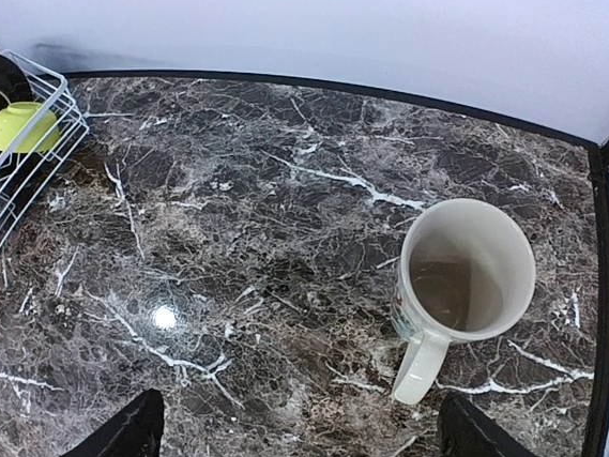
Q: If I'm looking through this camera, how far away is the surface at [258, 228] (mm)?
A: About 389mm
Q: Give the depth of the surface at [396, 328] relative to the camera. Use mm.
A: About 313mm
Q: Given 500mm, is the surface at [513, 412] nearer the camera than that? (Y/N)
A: Y
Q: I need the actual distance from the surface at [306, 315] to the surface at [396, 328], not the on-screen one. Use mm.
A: About 87mm
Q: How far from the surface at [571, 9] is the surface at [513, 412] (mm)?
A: About 416mm
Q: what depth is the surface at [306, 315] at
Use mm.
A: About 347mm
